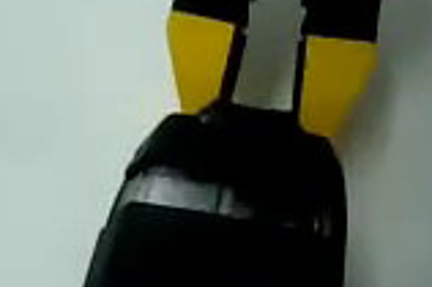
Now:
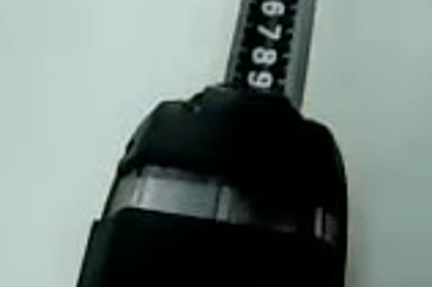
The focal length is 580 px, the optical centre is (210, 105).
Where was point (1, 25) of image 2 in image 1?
[10, 68]
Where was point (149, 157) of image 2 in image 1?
moved
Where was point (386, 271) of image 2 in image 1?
out of view
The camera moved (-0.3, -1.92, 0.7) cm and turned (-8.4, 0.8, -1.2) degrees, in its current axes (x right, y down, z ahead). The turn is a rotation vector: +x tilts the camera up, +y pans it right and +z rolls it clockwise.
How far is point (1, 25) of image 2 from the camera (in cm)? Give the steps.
Same point in image 1: (10, 68)
Lens distortion: too large to triangulate
Depth by eye ≈ 22.0 cm
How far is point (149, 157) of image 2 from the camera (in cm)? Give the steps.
Same point in image 1: it moved, so can't triangulate
Depth by eye ≈ 9.7 cm
